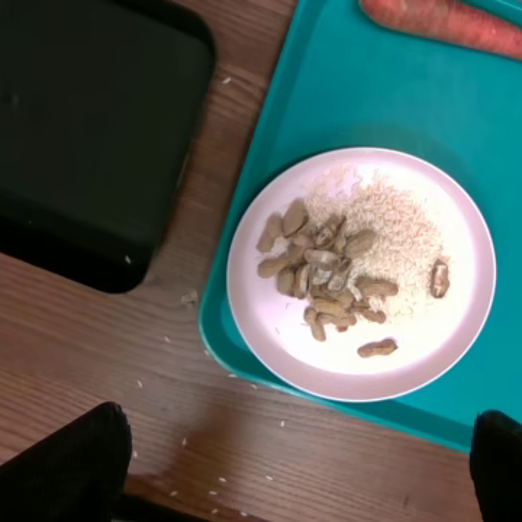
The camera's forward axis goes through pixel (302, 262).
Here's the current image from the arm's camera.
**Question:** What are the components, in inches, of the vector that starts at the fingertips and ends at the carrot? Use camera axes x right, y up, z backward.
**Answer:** 3.4, 7.0, -7.2

